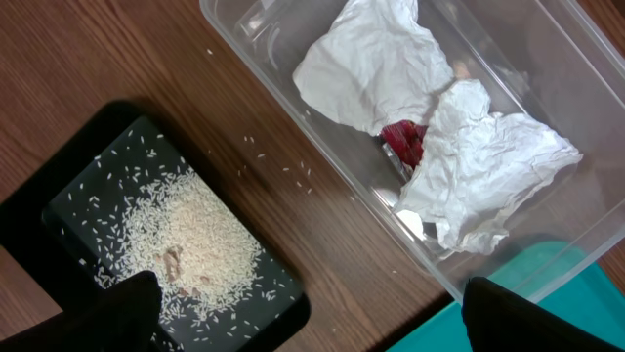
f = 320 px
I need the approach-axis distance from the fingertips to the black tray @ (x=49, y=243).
19.4cm
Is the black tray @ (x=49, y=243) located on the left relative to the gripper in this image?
Yes
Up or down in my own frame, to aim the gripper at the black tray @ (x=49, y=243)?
Down
